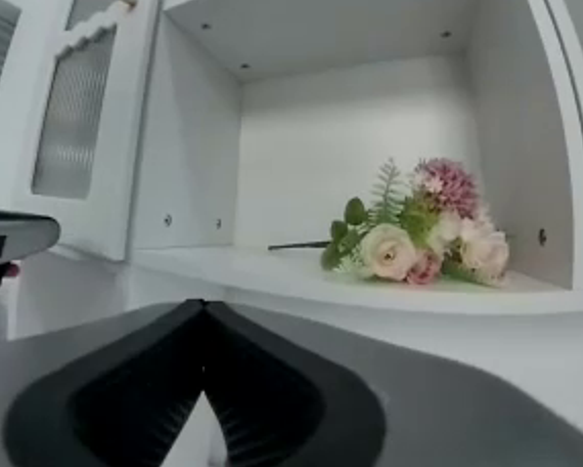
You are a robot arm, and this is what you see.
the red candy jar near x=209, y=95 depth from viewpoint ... Not in view
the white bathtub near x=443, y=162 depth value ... Not in view
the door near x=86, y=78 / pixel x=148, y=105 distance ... 5.6 in
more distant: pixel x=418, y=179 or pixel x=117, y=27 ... Pixel x=117, y=27
